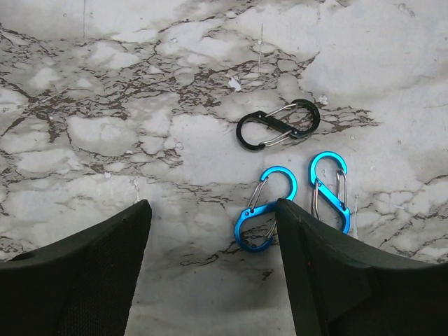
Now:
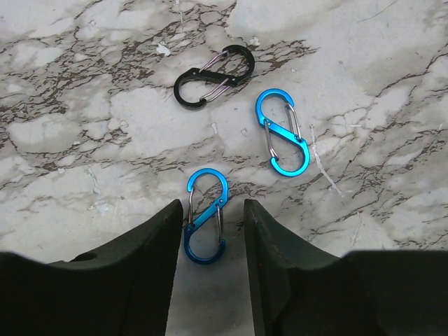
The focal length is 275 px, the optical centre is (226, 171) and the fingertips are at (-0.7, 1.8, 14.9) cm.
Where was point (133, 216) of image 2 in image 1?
[165, 238]
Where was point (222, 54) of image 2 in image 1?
[290, 106]
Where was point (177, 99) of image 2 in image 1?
[237, 136]
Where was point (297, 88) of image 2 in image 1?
[352, 156]
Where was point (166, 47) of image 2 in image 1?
[239, 82]
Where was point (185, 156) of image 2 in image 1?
[230, 193]
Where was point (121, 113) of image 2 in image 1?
[179, 134]
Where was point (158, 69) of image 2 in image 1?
[225, 102]
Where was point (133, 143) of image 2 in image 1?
[183, 167]
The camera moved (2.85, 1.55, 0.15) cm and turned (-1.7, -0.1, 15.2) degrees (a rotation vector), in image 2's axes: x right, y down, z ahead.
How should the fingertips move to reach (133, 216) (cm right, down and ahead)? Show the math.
Same point in image 1: (165, 238)
Lens distortion: small
Without the rotation = (165, 238) rotated by (1.7, 0.1, -15.2) degrees = (184, 243)
Shift in x = 184 - 133 = 51 px
Pixels from centre = 184 - 226 = -42 px
Depth = (focal length * move right - pixels from centre * move ahead) / shift = (275 * 2.85 - (-42) * 0.15) / 51 = (783.75 - (-6.3)) / 51 = 790.05 / 51 = 15.5 cm
Right of the camera = (x - centre x) * depth / focal length = (133 - 226) * 15.5 / 275 = -5.2 cm
Down from the camera = (y - centre y) * depth / focal length = (216 - 171) * 15.5 / 275 = 2.5 cm
Offset = (right, down, depth) - fingertips = (-5.2, 2.5, 15.5) - (-0.7, 1.8, 14.9) = (-4.5, 0.7, 0.6) cm
Between the fingers? maybe
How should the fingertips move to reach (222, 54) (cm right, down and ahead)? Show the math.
Same point in image 1: (290, 106)
Lens distortion: small
Without the rotation = (290, 106) rotated by (1.7, 0.1, -15.2) degrees = (271, 83)
Shift in x = 271 - 222 = 49 px
Pixels from centre = 271 - 226 = 45 px
Depth = (focal length * move right - pixels from centre * move ahead) / shift = (275 * 2.85 - 45 * 0.15) / 49 = (783.75 - 6.75) / 49 = 777 / 49 = 15.9 cm
Right of the camera = (x - centre x) * depth / focal length = (222 - 226) * 15.9 / 275 = -0.2 cm
Down from the camera = (y - centre y) * depth / focal length = (54 - 171) * 15.9 / 275 = -6.8 cm
Offset = (right, down, depth) - fingertips = (-0.2, -6.8, 15.9) - (-0.7, 1.8, 14.9) = (0.5, -8.6, 1.0) cm
Between the fingers? no
